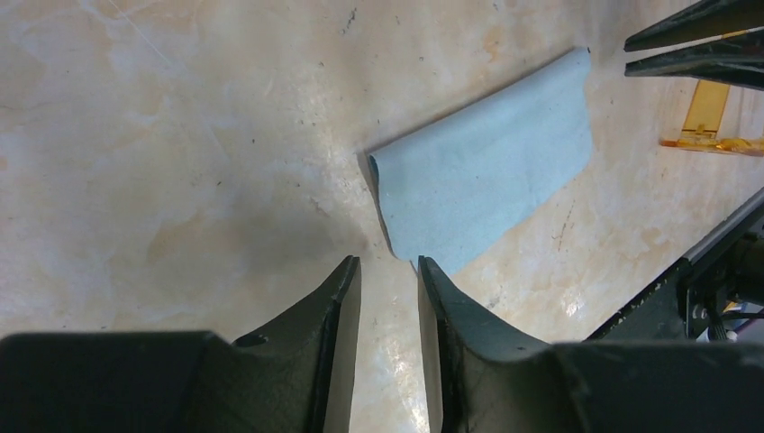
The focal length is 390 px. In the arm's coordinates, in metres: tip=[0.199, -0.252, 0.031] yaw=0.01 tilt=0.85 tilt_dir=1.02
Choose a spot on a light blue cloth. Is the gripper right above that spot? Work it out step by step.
Light blue cloth: at (468, 173)
Where the gripper would land: (364, 255)
Gap right in the picture ≈ 0.053 m
Gap up in the picture ≈ 0.033 m
Picture right, in the arm's axes = (cos(yaw), sin(yaw)) = (cos(0.01), sin(0.01)) = (1.000, 0.010)
Picture up, in the arm's axes = (-sin(yaw), cos(yaw)) = (-0.010, 1.000)
Move = gap right × picture right + gap up × picture up = 0.053 × (1.000, 0.010) + 0.033 × (-0.010, 1.000) = (0.053, 0.034) m
Target = tip + move = (0.199, -0.252) + (0.053, 0.034) = (0.252, -0.218) m
Length of the move = √(0.053² + 0.034²) = 0.063 m
Lined up (within 0.02 m)? 0.063 ≥ 0.02, so no
